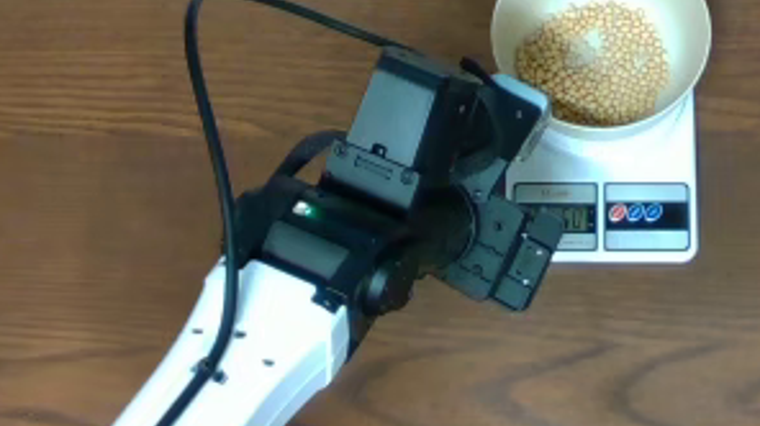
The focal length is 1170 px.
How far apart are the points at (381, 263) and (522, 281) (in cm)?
18.6
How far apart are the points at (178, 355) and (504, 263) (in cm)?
25.1
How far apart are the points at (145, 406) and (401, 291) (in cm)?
14.4
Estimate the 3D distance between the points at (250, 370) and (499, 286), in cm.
24.9
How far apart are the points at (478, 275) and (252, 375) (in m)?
0.237
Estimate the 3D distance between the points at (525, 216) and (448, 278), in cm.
6.3
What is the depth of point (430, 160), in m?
0.608
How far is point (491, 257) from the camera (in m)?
0.706
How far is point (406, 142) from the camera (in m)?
0.585
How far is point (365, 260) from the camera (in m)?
0.533
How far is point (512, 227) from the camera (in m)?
0.700
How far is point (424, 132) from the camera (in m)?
0.588
